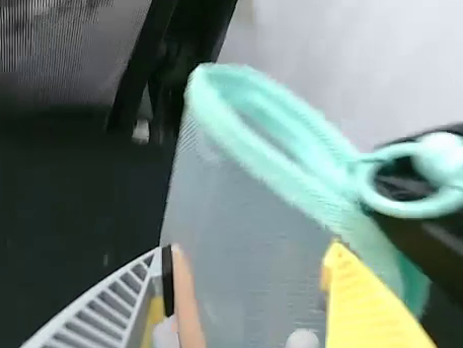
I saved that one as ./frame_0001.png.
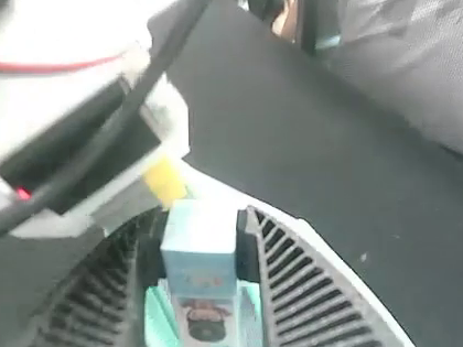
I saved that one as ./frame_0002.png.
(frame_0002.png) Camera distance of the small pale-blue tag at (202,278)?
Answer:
About 0.127 metres.
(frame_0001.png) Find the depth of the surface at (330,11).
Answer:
About 1.206 metres.
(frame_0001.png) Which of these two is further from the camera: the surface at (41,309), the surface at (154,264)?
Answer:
The surface at (41,309).
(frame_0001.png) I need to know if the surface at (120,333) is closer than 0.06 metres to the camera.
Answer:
No.
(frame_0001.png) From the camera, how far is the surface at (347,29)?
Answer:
About 1.153 metres.
